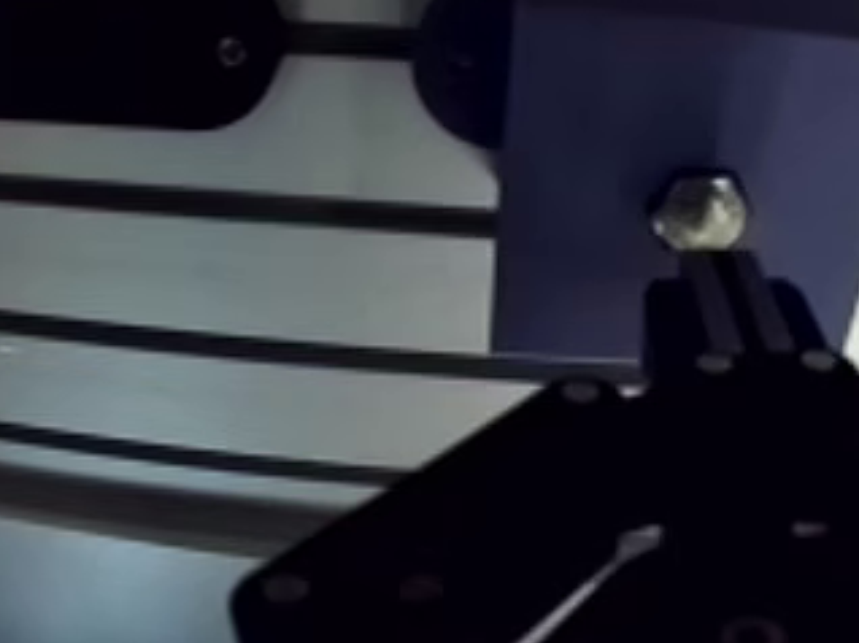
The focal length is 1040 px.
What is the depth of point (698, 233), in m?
0.189
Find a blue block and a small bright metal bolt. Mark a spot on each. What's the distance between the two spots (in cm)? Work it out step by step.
Blue block: at (714, 52), depth ≈ 17.7 cm
Small bright metal bolt: at (700, 212), depth ≈ 18.8 cm
Gap in the image plane ≈ 2.8 cm
Depth gap = 18.8 - 17.7 = 1.1 cm
Straight-line distance = √(gap in the image plane² + depth gap²) = √(2.8² + 1.1²) = 3.0 cm
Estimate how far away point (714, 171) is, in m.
0.188
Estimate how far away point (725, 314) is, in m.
0.153
